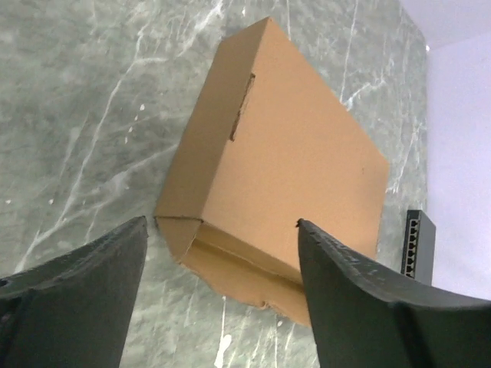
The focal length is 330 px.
Prompt: Which side would I find the box at (x=278, y=160) on relative to my fingers, left or right? Use a full sentence.
Response: To bring the tool in line with the box at (x=278, y=160), nudge it right.

Prompt: fingertips to the box at (x=278, y=160), forward component along the gripper's pointing direction only in inches? No need to be exact. Use a full sentence.
Response: To be level with the box at (x=278, y=160), the gripper must still advance 4 inches.

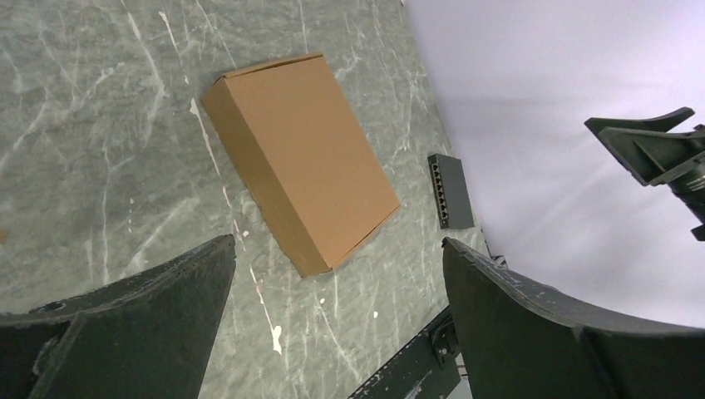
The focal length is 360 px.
Prompt: Which side would I find the box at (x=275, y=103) on relative to my fingers, left or right? Use a full sentence.
Response: To bring the tool in line with the box, nudge it left.

Prompt: fingertips to the box, forward component along the gripper's pointing direction only in inches? No need to be exact. Use a full sentence.
Response: To be level with the box, the gripper must still advance 12 inches.

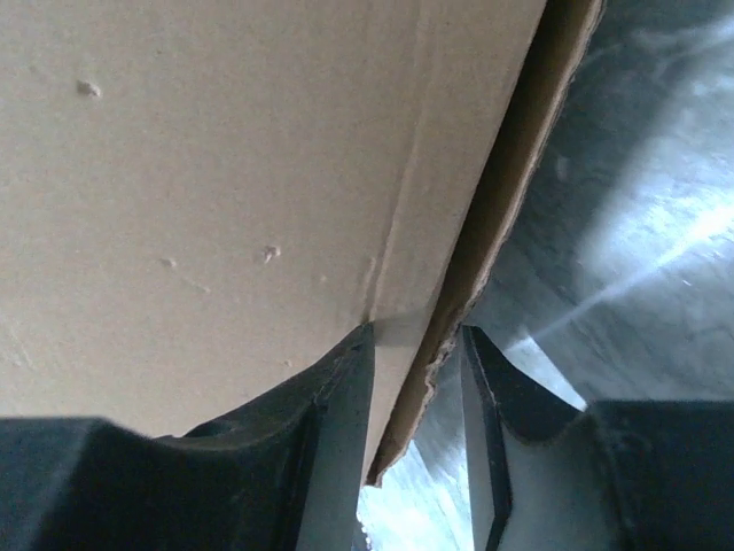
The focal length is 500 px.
Prompt: Which side would I find the box at (x=217, y=157) on relative to my fingers, left or right? Use a full sentence.
Response: To bring the tool in line with the box at (x=217, y=157), nudge it left.

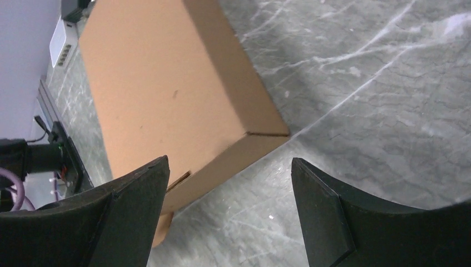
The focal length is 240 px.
Prompt: Which side would I find the box at (x=185, y=107) on relative to my fingers, left or right? Use a full sentence.
Response: To bring the tool in line with the box at (x=185, y=107), nudge it left.

